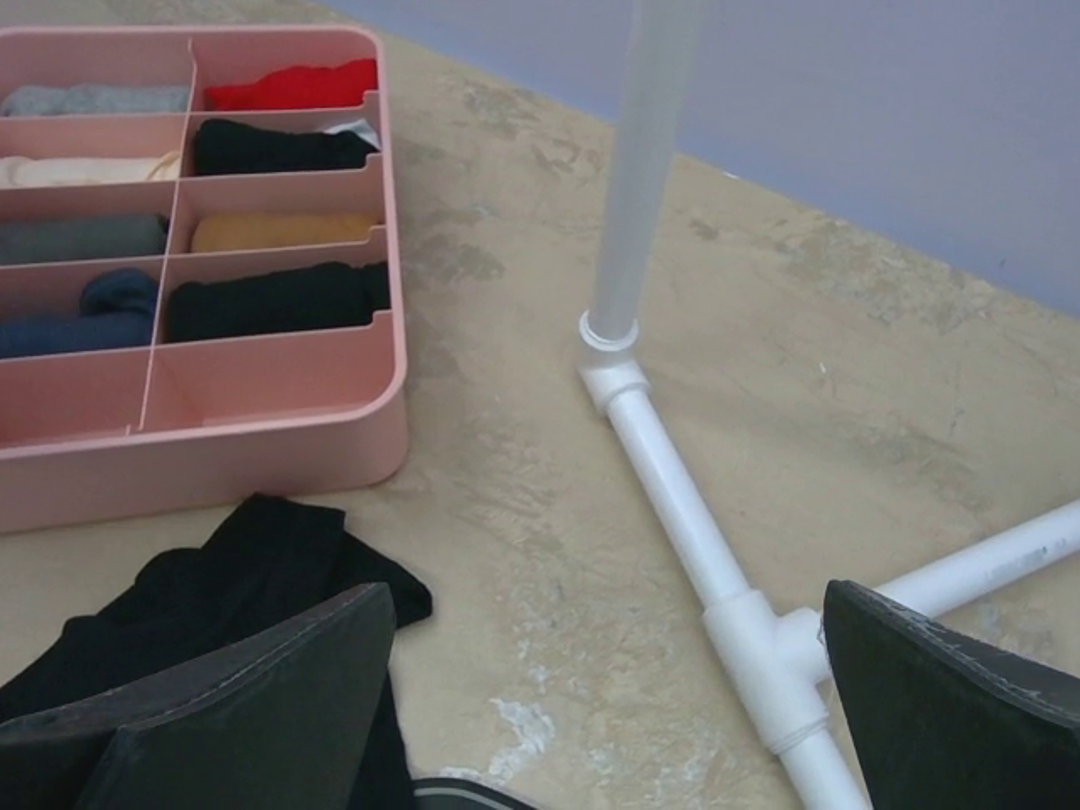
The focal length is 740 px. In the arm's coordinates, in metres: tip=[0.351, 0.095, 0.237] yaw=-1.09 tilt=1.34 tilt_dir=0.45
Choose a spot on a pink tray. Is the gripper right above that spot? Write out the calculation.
Pink tray: at (5, 459)
Spot straight below the gripper: (556, 773)
Gap right in the picture ≈ -0.231 m
Gap up in the picture ≈ 0.102 m
Picture right, in the arm's axes = (cos(yaw), sin(yaw)) = (cos(-1.09), sin(-1.09)) = (0.462, -0.887)
Picture up, in the arm's axes = (-sin(yaw), cos(yaw)) = (0.887, 0.462)
Move = gap right × picture right + gap up × picture up = -0.231 × (0.462, -0.887) + 0.102 × (0.887, 0.462) = (-0.016, 0.252) m
Goal = tip + move = (0.351, 0.095) + (-0.016, 0.252) = (0.335, 0.347) m
Distance to move = √((-0.016)² + 0.252²) = 0.253 m
Lined up (within 0.02 m)? 0.253 ≥ 0.02, so no
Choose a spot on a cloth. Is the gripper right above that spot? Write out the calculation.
Cloth: at (323, 296)
Spot straight below the gripper: (556, 773)
Gap right in the picture ≈ -0.129 m
Gap up in the picture ≈ 0.211 m
Picture right, in the arm's axes = (cos(yaw), sin(yaw)) = (cos(-1.09), sin(-1.09)) = (0.462, -0.887)
Picture up, in the arm's axes = (-sin(yaw), cos(yaw)) = (0.887, 0.462)
Move = gap right × picture right + gap up × picture up = -0.129 × (0.462, -0.887) + 0.211 × (0.887, 0.462) = (0.128, 0.212) m
Goal = tip + move = (0.351, 0.095) + (0.128, 0.212) = (0.479, 0.307) m
Distance to move = √(0.128² + 0.212²) = 0.248 m
Lined up (within 0.02 m)? 0.248 ≥ 0.02, so no
